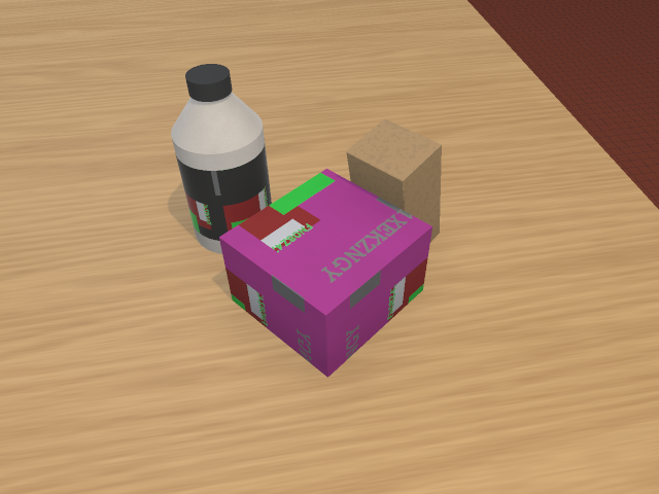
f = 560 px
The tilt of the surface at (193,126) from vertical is 37 degrees.
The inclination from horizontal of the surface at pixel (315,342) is 90 degrees.
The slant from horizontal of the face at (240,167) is 89 degrees.
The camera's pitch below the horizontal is 44 degrees.
